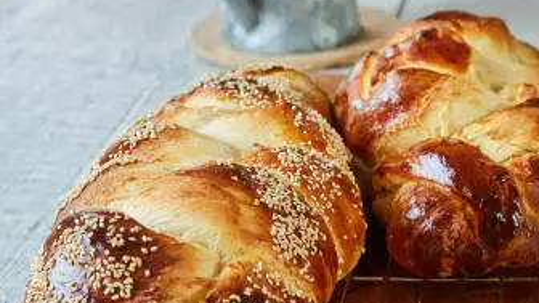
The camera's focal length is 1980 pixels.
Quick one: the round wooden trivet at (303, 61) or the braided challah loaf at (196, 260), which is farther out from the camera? round wooden trivet
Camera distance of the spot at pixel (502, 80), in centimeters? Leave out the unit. 131.4
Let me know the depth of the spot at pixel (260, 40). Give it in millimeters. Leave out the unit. 1667
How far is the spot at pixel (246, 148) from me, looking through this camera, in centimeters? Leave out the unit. 123.0
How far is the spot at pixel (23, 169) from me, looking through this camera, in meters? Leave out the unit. 1.476
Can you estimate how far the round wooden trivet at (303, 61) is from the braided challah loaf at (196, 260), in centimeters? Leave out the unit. 56.8
